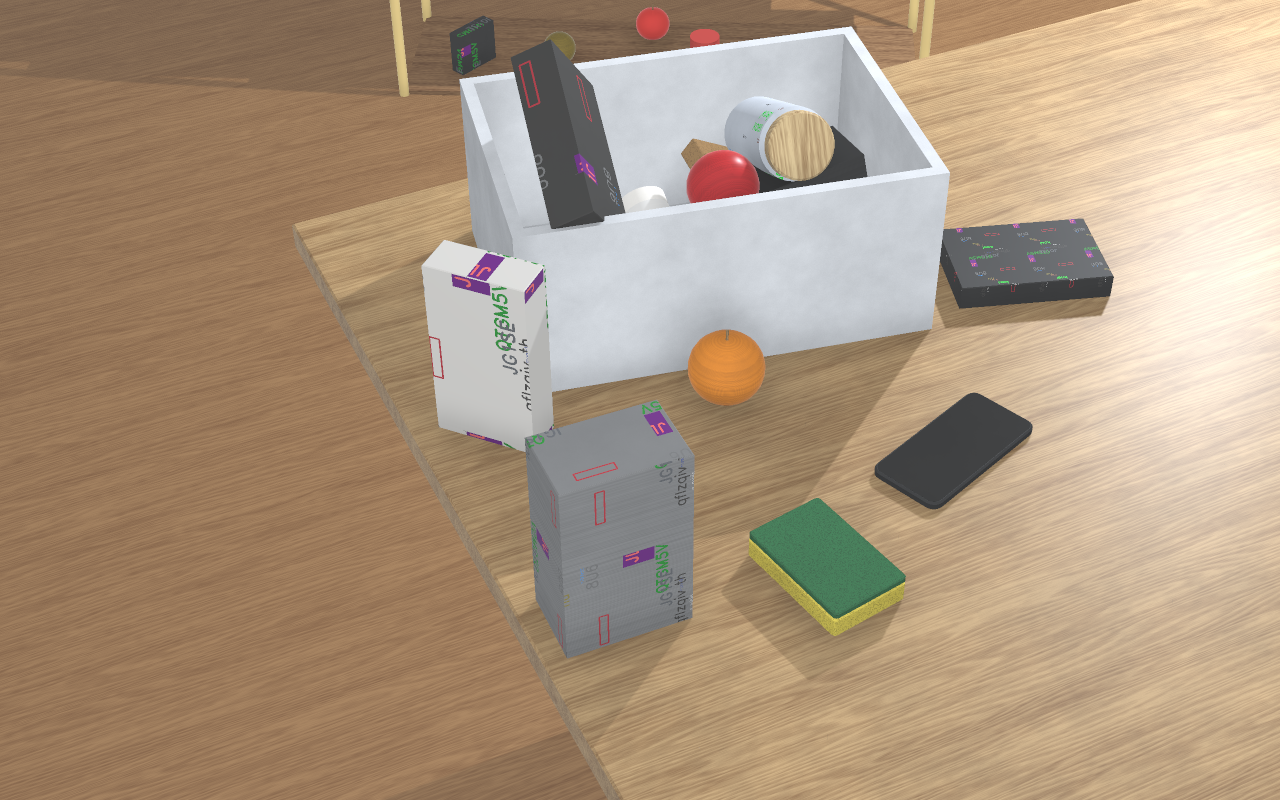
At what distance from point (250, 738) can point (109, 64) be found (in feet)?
5.25

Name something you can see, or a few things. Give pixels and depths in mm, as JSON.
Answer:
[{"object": "sponge", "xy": [826, 566], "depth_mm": 1421}]

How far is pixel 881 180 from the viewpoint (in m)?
1.57

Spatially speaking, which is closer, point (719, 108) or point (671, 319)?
point (671, 319)

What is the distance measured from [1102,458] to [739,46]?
1.703ft

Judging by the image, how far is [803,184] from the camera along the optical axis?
1615 millimetres

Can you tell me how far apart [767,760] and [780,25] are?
7.343ft

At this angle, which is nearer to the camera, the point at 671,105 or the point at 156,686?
the point at 671,105

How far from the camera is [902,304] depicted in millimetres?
1657

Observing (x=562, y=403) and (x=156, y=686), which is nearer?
(x=562, y=403)

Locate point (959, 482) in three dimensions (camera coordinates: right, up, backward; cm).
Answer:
(26.3, -6.8, -151.7)

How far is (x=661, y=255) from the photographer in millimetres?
1556

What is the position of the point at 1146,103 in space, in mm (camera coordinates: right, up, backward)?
(542, 318, -1975)

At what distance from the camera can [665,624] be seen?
55.41 inches

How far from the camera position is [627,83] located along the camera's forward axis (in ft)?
5.68

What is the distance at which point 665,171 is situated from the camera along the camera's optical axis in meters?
1.81

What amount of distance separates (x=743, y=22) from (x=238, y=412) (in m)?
1.31

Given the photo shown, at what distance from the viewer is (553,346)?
1590 mm
